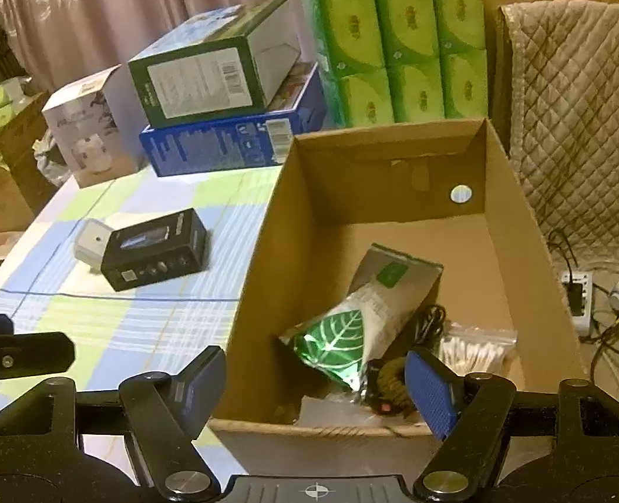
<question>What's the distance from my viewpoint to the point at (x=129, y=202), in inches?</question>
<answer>It's about 27.2 in away.</answer>
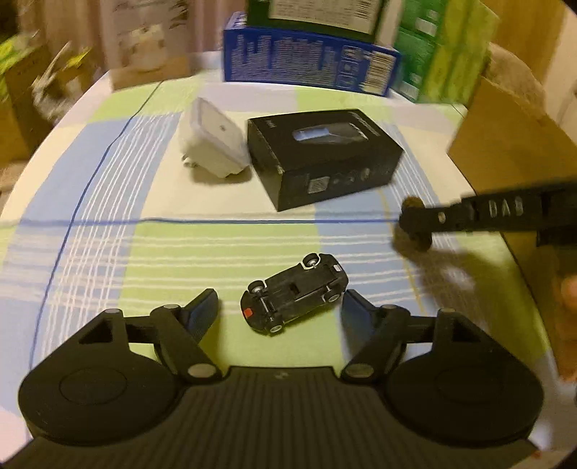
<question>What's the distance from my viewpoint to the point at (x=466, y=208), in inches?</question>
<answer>It's about 4.7 in away.</answer>
